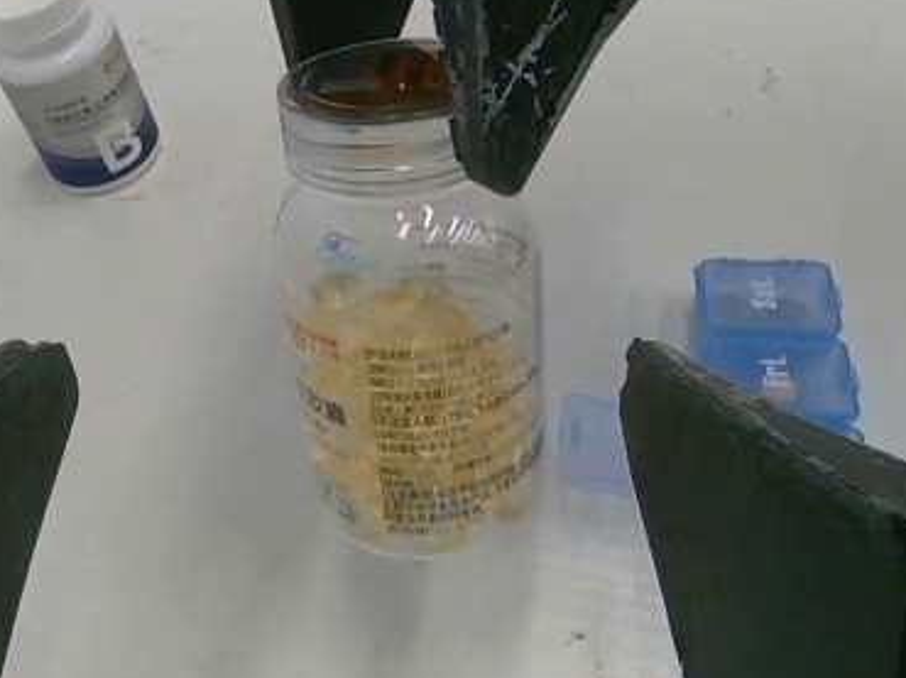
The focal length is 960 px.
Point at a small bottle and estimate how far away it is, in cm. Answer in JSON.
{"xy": [59, 62], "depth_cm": 36.0}
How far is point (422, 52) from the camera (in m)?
0.168
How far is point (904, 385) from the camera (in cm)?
28.3
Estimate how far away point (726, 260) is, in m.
0.297
